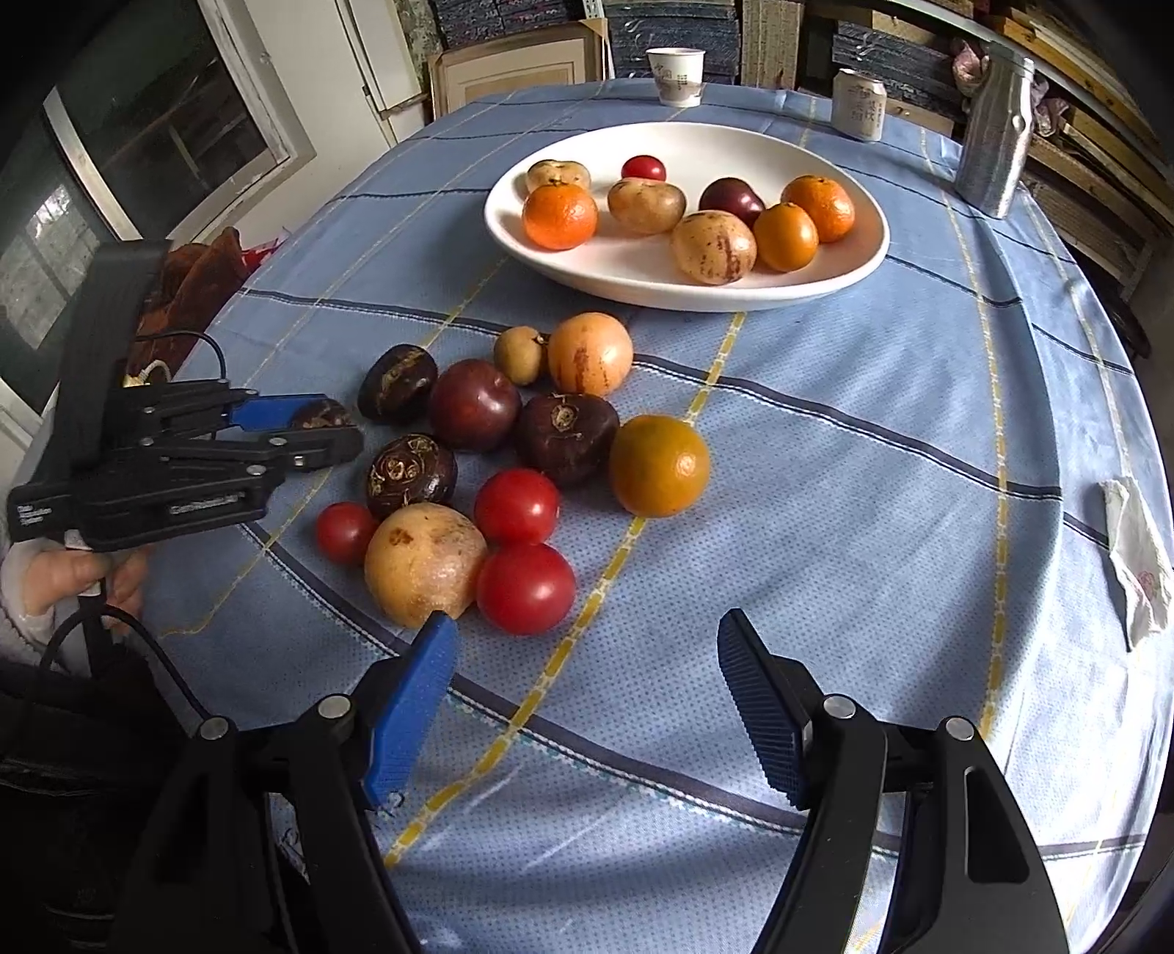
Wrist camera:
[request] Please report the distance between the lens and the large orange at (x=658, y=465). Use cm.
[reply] about 14.8 centimetres
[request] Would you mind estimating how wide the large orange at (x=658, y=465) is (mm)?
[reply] about 35 millimetres
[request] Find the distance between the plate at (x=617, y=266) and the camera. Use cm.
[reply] about 23.1 centimetres
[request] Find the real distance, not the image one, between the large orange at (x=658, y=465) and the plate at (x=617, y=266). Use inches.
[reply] about 5.8 inches
